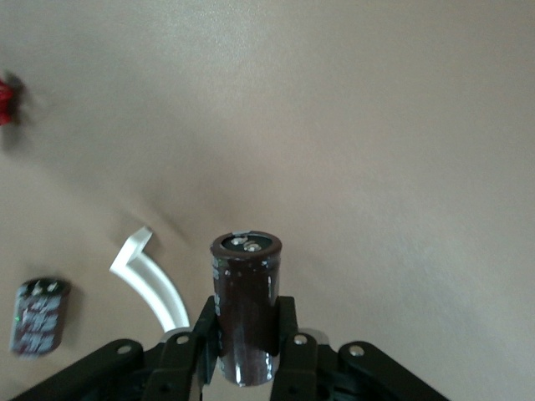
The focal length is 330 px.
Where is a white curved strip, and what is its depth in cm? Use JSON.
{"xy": [132, 265], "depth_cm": 21.0}
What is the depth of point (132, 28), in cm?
19.8
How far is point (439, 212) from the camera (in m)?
0.219
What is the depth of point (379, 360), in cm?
10.4
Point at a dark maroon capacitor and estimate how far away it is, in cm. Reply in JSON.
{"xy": [246, 255], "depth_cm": 12.3}
